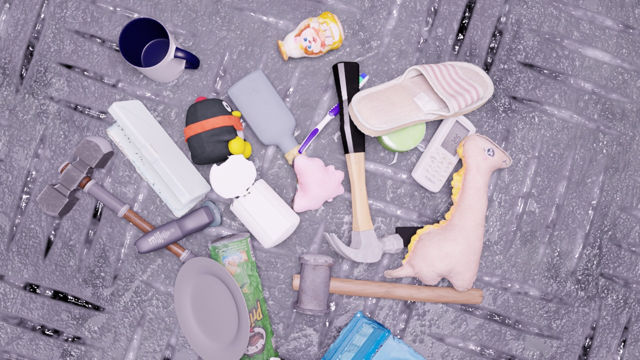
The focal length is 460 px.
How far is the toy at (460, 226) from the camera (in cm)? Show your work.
Endpoints: (504, 150), (426, 284)
True size ≈ 25.6 cm
Size in the image = √((504 - 426)² + (284 - 150)²) = 155 px
Distance from the camera = focal length · true size / size in the image = 460 · 25.6 / 155 = 76.0 cm
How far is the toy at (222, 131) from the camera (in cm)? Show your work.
Endpoints: (185, 141), (248, 142)
True size ≈ 10.3 cm
Size in the image = √((248 - 185)² + (142 - 141)²) = 63 px
Distance from the camera = focal length · true size / size in the image = 460 · 10.3 / 63 = 75.2 cm
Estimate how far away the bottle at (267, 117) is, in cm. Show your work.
Endpoints: (241, 78), (296, 156)
True size ≈ 16.0 cm
Size in the image = √((296 - 241)² + (156 - 78)²) = 95 px
Distance from the camera = focal length · true size / size in the image = 460 · 16.0 / 95 = 77.5 cm
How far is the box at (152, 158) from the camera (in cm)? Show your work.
Endpoints: (112, 104), (195, 205)
True size ≈ 21.8 cm
Size in the image = √((195 - 112)² + (205 - 104)²) = 131 px
Distance from the camera = focal length · true size / size in the image = 460 · 21.8 / 131 = 76.5 cm
